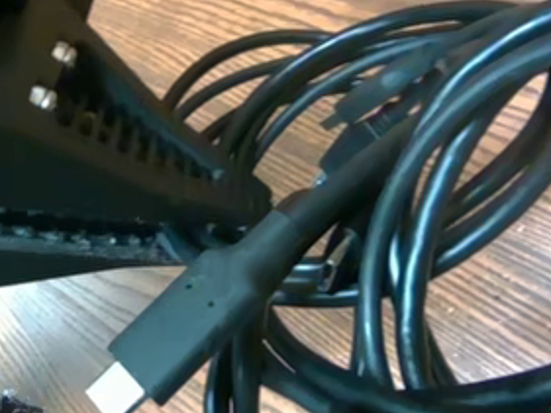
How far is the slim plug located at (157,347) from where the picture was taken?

Roughly 101 mm from the viewpoint.

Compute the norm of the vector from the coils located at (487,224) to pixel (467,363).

Just about 156 mm.

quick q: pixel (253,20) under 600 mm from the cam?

Yep.

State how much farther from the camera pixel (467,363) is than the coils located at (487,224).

Around 140 mm deeper.

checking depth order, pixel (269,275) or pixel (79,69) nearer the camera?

Should be pixel (269,275).

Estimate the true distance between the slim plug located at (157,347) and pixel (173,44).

Close to 345 mm.

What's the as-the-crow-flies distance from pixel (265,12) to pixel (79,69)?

242 mm

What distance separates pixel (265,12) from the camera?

373 mm, roughly.

